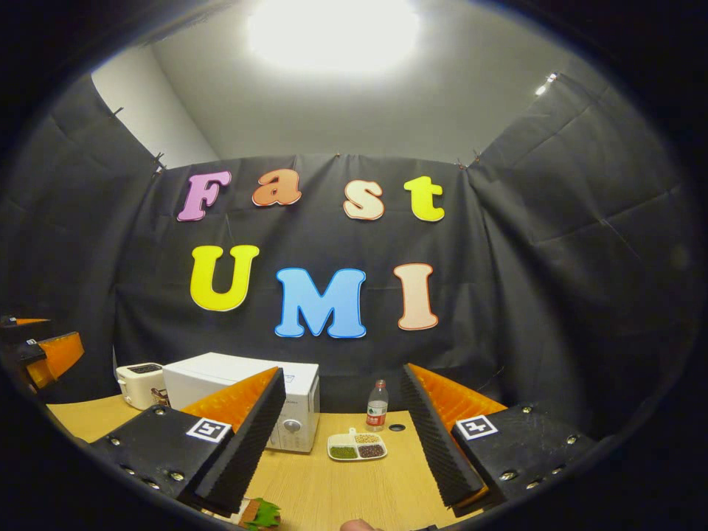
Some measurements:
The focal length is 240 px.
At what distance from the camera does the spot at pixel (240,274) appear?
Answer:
Measured from the camera, the spot at pixel (240,274) is 838 millimetres away.
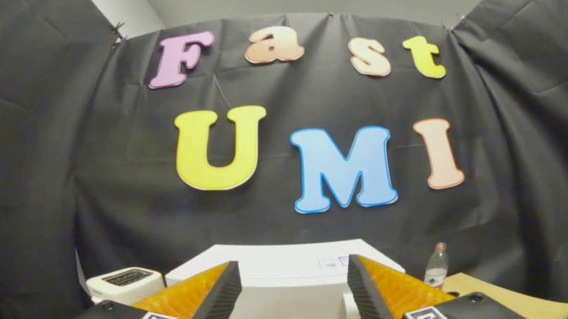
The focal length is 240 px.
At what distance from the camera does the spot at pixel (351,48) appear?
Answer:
Measured from the camera, the spot at pixel (351,48) is 932 millimetres away.
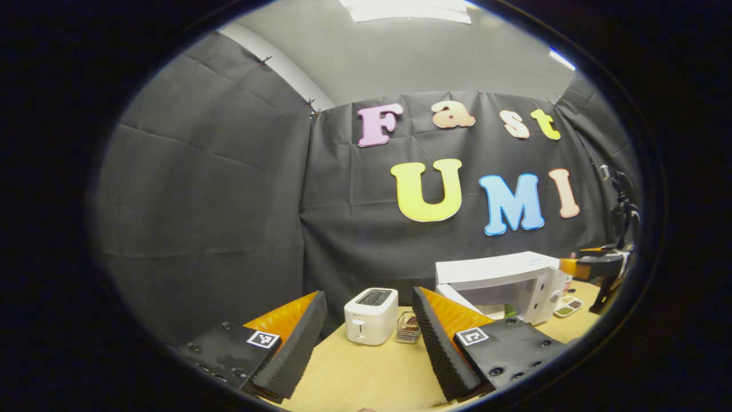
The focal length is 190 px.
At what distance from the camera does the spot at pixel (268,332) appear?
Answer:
Measured from the camera, the spot at pixel (268,332) is 69 millimetres away.
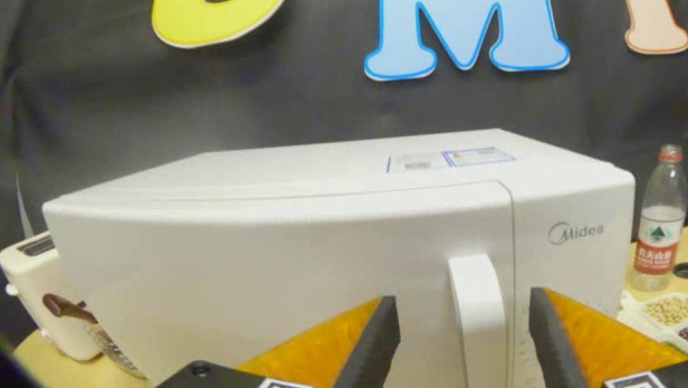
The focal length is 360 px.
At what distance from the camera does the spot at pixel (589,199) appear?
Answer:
Measured from the camera, the spot at pixel (589,199) is 148 millimetres away.
